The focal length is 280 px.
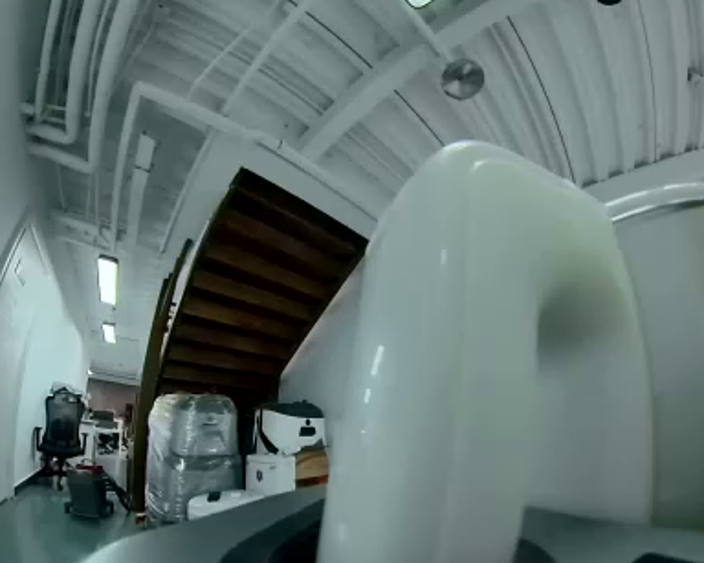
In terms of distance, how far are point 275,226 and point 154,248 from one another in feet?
4.287

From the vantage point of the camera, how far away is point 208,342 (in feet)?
8.169

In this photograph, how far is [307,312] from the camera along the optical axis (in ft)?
9.217

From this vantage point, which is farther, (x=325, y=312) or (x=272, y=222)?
(x=325, y=312)

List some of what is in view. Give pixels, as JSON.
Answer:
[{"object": "thick white handle", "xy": [470, 417]}]

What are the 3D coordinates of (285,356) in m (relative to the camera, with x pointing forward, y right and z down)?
(2.966, -0.755, 0.818)

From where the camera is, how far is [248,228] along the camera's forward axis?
214.3 centimetres

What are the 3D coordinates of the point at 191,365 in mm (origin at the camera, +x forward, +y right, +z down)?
(2678, -1739, 840)

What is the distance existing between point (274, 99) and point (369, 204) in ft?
3.152

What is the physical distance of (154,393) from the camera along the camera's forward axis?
2.345 m

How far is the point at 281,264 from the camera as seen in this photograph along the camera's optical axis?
2.498 m

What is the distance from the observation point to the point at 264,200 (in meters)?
2.043

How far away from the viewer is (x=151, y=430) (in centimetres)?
169.1

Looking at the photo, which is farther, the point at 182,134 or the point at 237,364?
the point at 237,364

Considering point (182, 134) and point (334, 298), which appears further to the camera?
point (334, 298)

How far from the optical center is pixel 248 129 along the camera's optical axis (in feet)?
4.879

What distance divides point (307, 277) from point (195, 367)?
5.157 ft

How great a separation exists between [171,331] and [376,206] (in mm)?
2051
